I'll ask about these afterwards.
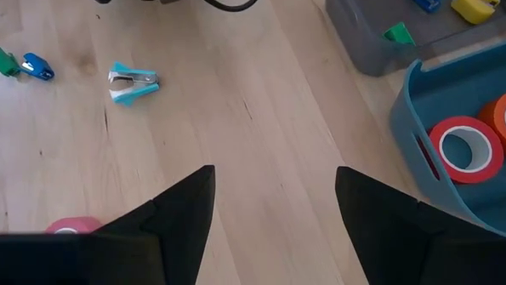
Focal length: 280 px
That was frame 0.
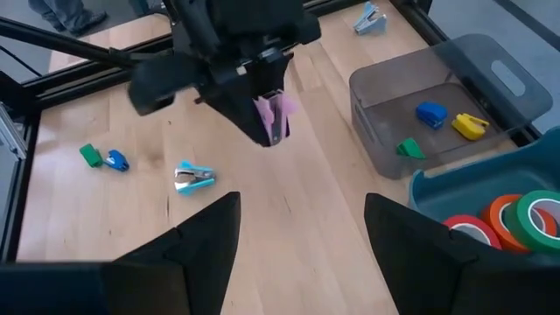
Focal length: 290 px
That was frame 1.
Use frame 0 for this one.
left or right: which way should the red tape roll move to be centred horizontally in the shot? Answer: left
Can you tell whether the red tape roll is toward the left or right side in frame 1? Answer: right
